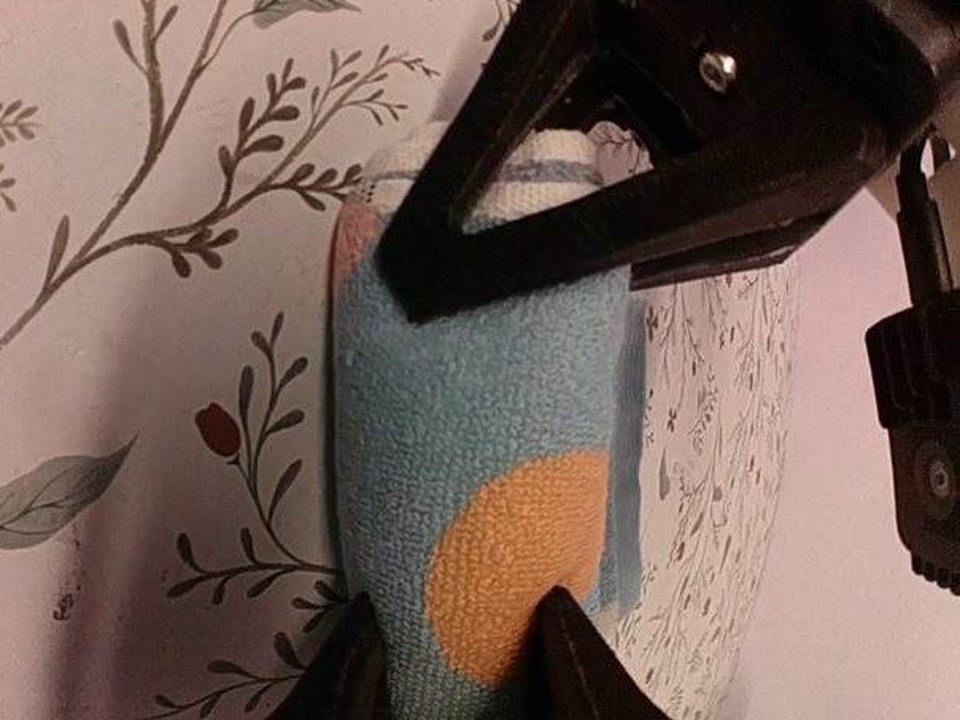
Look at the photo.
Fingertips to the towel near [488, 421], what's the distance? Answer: Something like 40 mm.
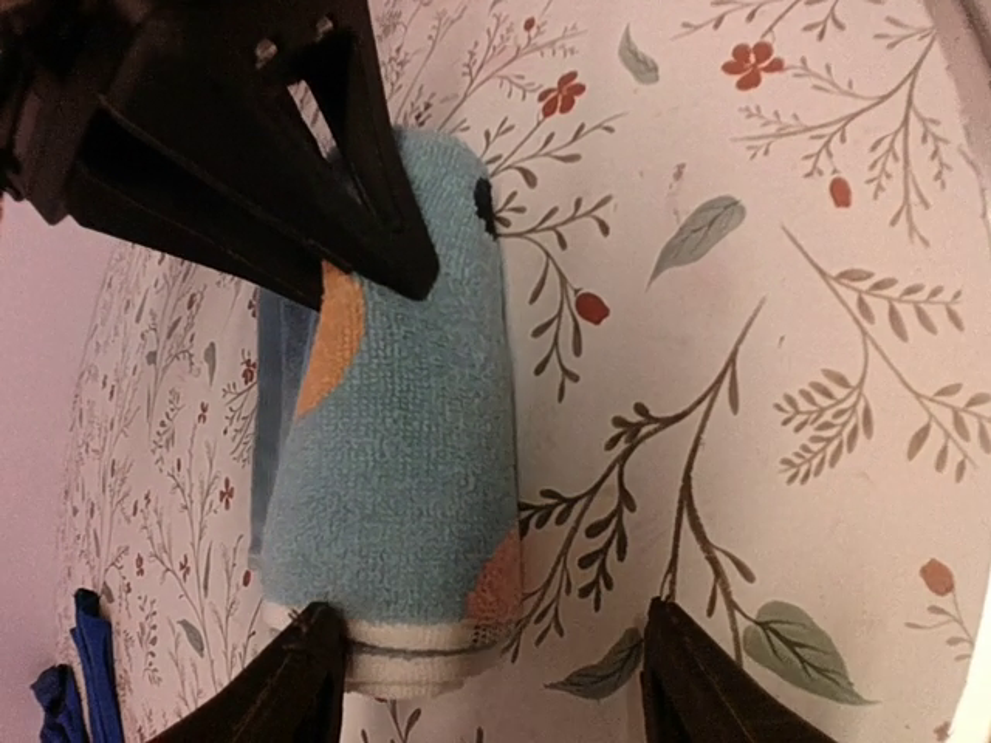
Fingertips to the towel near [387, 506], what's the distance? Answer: Something like 32 mm.
